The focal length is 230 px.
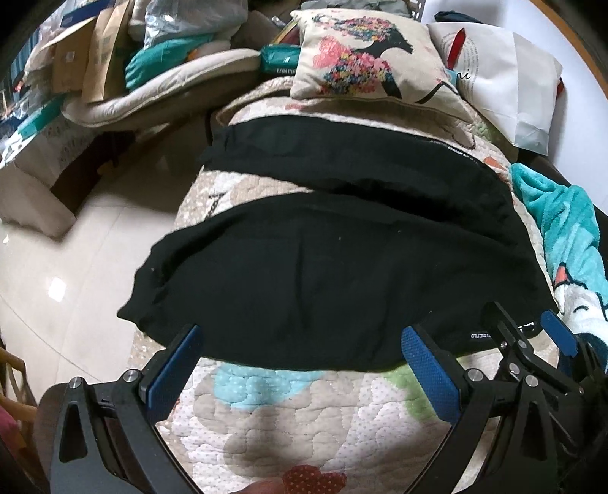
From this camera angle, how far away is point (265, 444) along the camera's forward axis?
0.415ft

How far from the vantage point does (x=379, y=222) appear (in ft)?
0.77

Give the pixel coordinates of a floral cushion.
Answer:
(365, 57)

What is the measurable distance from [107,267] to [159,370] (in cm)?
75.3

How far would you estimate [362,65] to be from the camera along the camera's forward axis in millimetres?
308

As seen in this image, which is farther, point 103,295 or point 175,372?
point 103,295

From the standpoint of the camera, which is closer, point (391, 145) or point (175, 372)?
point (175, 372)

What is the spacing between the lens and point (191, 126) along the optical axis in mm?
1046

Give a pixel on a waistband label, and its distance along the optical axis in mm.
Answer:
(483,336), 177 mm

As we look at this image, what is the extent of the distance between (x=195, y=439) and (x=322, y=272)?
7.12 inches

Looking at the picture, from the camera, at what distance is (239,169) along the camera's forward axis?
0.28m

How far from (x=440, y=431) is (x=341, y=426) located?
0.09 meters

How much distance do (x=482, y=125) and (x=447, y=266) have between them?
21.82 inches

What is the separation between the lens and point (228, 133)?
0.32 meters

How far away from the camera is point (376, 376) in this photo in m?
0.16

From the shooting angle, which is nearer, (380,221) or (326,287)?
(326,287)

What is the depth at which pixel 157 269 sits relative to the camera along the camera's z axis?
0.643 feet

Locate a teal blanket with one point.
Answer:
(570, 228)

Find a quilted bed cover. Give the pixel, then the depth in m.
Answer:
[285,410], 0.143 m

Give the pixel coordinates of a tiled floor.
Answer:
[57,285]

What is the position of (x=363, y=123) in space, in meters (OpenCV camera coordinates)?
(0.113, -0.246, 0.375)

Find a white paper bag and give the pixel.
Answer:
(509, 84)

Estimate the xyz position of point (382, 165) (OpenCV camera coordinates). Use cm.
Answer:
(10.6, -12.0, 28.3)
